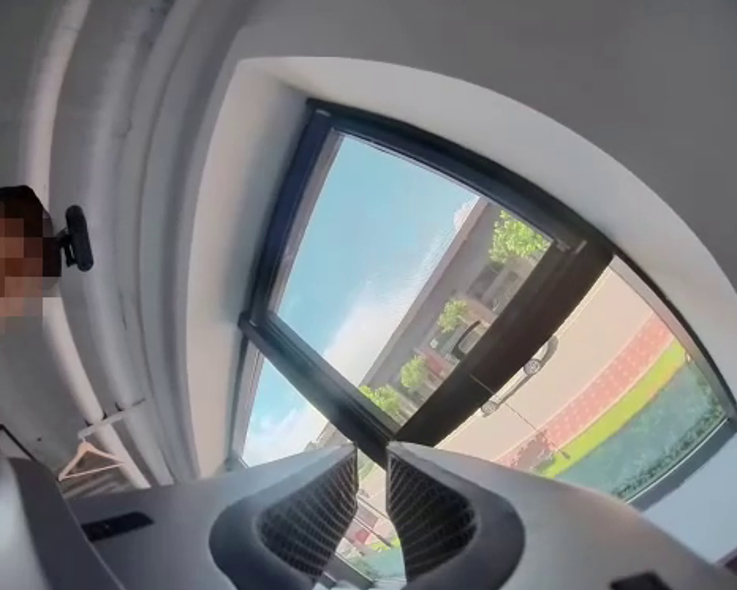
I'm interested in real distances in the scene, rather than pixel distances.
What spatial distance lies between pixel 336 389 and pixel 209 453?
1.094 m

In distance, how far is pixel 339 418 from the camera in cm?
76.3

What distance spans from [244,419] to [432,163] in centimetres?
153.2

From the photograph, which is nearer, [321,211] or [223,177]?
[223,177]

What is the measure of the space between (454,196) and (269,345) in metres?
0.814

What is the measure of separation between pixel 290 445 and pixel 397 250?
112.8 cm

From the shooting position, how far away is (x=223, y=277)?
70.7 cm

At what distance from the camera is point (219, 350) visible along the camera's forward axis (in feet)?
2.755

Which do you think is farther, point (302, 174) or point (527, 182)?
point (302, 174)

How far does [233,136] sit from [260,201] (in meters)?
0.209

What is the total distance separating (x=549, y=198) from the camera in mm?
414

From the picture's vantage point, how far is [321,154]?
0.667m

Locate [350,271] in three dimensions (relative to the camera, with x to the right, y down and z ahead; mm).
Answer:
(-59, -78, 776)

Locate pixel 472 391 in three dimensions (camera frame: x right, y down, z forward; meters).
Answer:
(0.284, 0.258, 0.583)

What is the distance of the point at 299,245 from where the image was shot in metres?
0.823

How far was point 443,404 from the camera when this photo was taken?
61.5 cm

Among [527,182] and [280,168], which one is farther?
[280,168]

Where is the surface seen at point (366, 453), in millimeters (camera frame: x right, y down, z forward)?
(-10, 557, 731)

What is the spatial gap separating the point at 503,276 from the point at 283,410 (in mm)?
1073

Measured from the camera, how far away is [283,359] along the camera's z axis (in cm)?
85.7

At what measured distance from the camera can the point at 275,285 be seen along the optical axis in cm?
83.8
